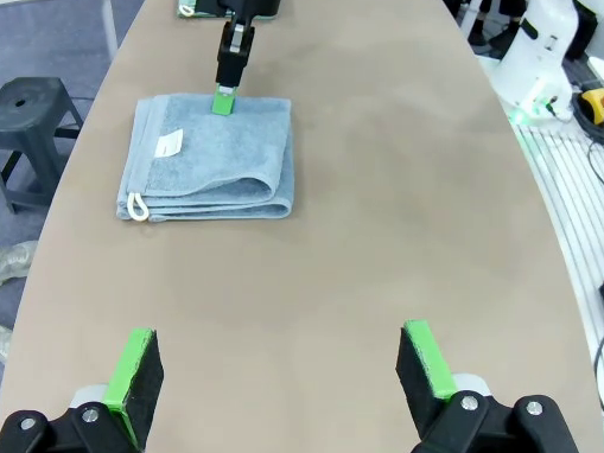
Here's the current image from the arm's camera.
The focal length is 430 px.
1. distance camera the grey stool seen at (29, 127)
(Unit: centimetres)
about 108.0 centimetres
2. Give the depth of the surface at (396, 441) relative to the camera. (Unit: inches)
about 13.0 inches
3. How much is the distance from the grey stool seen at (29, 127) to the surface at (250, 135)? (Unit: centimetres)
about 98.3 centimetres
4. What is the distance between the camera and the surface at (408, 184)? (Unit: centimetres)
about 49.3 centimetres
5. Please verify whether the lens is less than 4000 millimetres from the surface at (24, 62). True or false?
true
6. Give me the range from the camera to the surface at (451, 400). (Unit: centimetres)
about 9.9 centimetres
